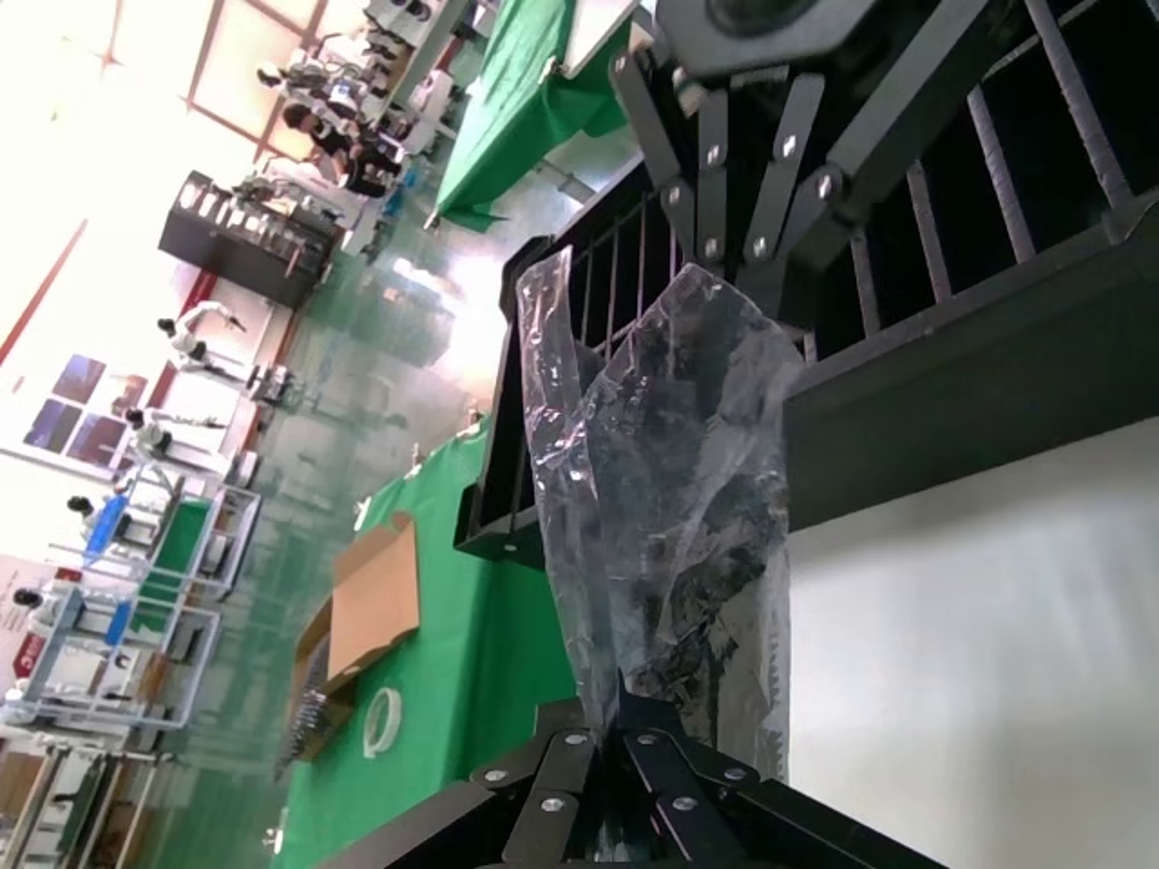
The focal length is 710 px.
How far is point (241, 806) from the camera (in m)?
3.88
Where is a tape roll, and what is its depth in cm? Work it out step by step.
Pixel: (381, 734)
Edges: (383, 688), (383, 752)
Size in the image = 752 - 688 = 64 px
Actual size ≈ 9.0 cm
Distance from the camera = focal length × actual size / size in the image = 710 × 9.0 / 64 = 99.8 cm
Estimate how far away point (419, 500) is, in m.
1.25
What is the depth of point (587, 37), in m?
1.55
